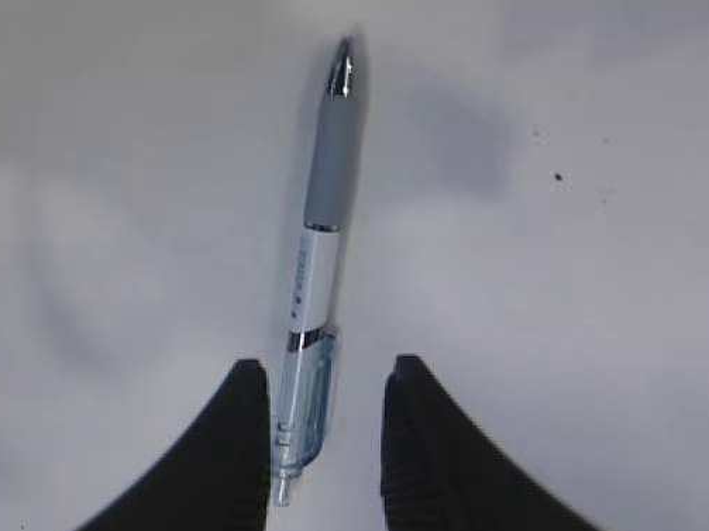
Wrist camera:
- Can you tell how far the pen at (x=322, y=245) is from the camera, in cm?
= 20.8
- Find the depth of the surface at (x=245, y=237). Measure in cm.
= 22.1
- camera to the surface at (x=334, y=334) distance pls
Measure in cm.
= 22.4
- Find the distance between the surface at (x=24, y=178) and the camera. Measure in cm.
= 22.8
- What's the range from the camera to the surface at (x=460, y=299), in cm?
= 21.5
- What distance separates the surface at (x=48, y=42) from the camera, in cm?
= 21.5
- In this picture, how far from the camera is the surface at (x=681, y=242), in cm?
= 20.1
